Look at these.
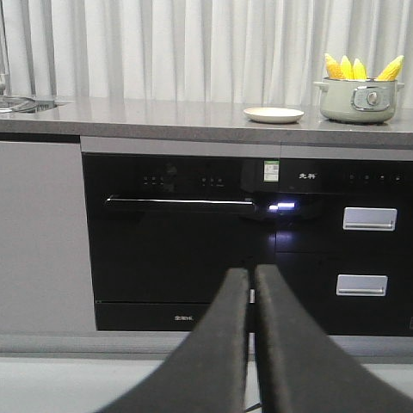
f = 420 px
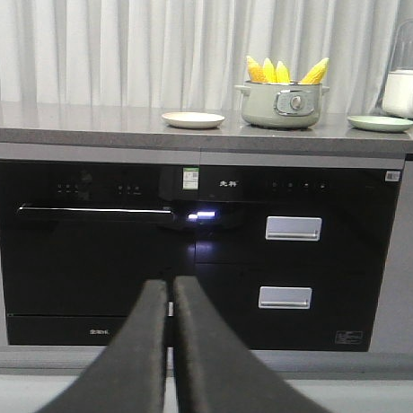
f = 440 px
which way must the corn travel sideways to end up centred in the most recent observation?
Left.

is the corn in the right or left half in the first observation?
Right.

